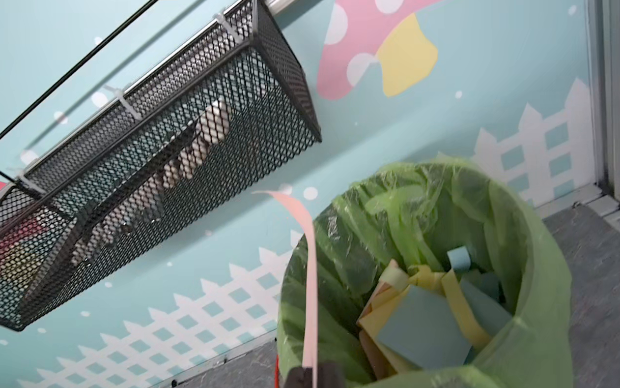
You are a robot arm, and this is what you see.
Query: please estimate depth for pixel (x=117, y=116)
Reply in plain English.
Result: Its depth is about 36.9 centimeters.
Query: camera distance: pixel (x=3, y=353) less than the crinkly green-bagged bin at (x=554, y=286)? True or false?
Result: false
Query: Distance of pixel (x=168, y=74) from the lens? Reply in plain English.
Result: Estimated at 35.5 centimeters.
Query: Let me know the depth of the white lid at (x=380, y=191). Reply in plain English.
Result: I can't spot any white lid.
